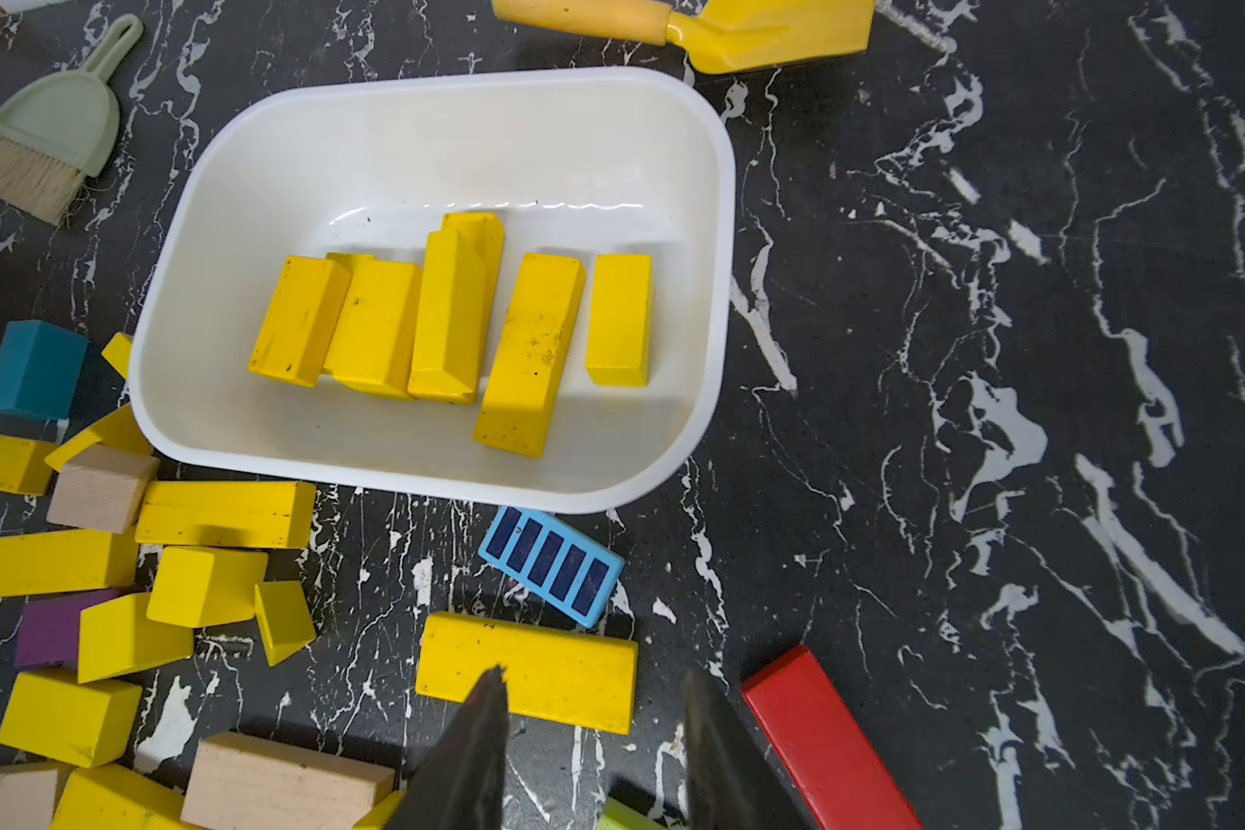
Which of the white tub near (596, 154) or the little light-blue striped block near (542, 554) could be photographed in full against the smaller backdrop?
A: the little light-blue striped block
B: the white tub
A: the little light-blue striped block
If the red block near (836, 767)'s image x-coordinate (increasing rightward) were mistakenly reported using the little light-blue striped block near (542, 554)'s, would the value be too small or too large?
A: too large
B: too small
B: too small
After turning this image a quarter turn clockwise, is the red block near (836, 767) above or below the yellow bar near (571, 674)?
A: above
B: below
B: below
Would a positive result for the width of the little light-blue striped block near (542, 554) minus the width of the white tub near (596, 154) indicate a calculation mistake?
A: yes
B: no
A: yes
